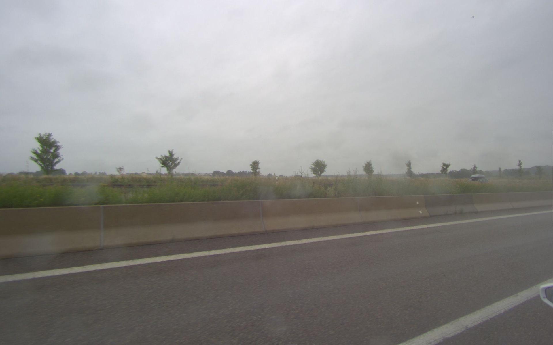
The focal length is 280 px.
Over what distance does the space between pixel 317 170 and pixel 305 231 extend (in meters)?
33.1

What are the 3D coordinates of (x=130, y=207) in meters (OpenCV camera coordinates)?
(-3.09, 0.65, 5.89)

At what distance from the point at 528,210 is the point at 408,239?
10170mm

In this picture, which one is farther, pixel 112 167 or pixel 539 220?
pixel 539 220

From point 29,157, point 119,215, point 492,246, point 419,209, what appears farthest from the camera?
point 29,157

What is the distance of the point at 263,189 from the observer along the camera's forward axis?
7736 millimetres

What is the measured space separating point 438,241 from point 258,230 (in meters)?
4.23

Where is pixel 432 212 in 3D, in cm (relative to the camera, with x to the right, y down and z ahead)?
(587, 137, 1080)

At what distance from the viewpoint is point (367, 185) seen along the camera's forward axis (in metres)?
10.4

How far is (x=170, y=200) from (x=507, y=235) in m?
8.57

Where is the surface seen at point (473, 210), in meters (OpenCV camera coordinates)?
(8.55, 1.51, 12.47)

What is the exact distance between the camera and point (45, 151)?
83.5ft

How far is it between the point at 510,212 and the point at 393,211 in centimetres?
593

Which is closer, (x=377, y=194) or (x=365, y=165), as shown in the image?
(x=377, y=194)

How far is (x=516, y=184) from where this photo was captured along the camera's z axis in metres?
16.5

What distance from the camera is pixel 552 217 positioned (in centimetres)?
1074

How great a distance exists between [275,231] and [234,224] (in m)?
1.09

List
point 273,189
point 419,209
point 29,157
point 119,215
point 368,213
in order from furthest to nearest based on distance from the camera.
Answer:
1. point 29,157
2. point 419,209
3. point 368,213
4. point 273,189
5. point 119,215

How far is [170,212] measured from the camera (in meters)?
6.25

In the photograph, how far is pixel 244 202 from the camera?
7.16 metres

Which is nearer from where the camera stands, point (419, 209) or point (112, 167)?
point (112, 167)

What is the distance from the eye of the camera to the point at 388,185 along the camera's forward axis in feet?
39.3

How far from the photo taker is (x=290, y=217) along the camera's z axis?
308 inches
